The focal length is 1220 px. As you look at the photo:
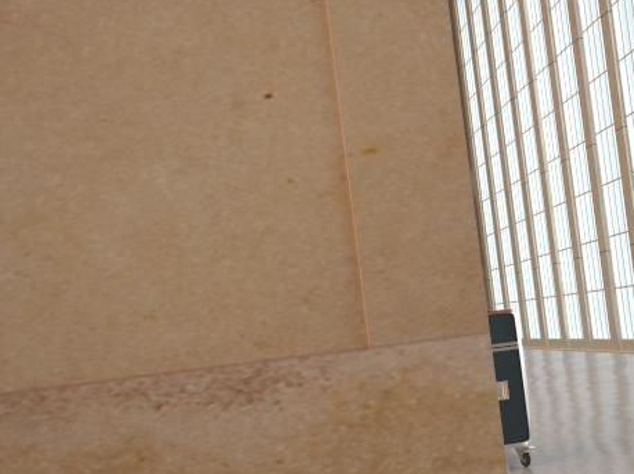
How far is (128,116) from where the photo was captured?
552 cm

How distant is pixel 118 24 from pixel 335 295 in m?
1.55

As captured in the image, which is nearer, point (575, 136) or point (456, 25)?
point (575, 136)

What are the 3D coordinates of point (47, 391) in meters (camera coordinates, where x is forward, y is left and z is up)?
(5.37, 1.17, -0.68)

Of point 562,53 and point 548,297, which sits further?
point 548,297

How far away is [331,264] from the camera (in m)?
5.51

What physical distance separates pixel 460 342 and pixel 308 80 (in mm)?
1364

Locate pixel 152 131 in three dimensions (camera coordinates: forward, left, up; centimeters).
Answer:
(551, 73, 47)

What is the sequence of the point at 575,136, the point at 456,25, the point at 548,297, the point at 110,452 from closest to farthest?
the point at 110,452, the point at 575,136, the point at 548,297, the point at 456,25

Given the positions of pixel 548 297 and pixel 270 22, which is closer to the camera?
pixel 270 22

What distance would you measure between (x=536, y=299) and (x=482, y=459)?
148 ft

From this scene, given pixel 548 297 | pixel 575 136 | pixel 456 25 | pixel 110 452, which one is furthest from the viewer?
pixel 456 25

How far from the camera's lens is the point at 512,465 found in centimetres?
1191

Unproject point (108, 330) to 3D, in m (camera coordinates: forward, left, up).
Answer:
(5.43, 0.92, -0.42)

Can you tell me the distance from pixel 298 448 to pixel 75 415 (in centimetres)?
98

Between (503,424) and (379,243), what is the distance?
6.55m

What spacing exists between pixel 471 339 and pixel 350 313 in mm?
556

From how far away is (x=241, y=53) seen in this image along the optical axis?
18.3ft

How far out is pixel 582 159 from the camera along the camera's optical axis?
136 feet

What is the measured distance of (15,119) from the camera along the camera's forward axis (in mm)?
5491

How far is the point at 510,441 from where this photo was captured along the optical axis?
1160 cm

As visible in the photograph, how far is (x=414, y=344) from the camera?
17.9 ft

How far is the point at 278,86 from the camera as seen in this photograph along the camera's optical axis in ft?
18.2
